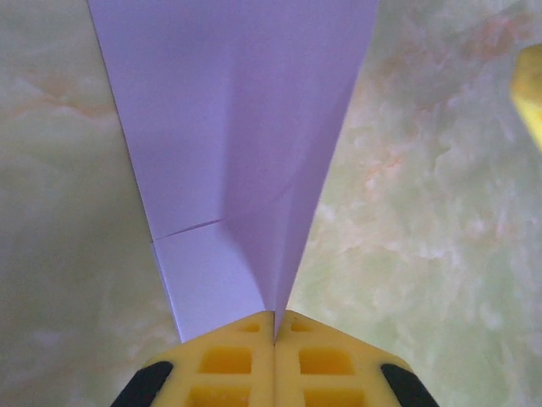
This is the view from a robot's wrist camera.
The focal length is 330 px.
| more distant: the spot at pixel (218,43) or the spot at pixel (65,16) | the spot at pixel (218,43) |
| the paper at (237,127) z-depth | 12cm |
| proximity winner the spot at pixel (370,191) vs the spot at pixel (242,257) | the spot at pixel (242,257) |
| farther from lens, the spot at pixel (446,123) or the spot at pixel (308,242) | the spot at pixel (446,123) |
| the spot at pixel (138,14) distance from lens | 11cm |
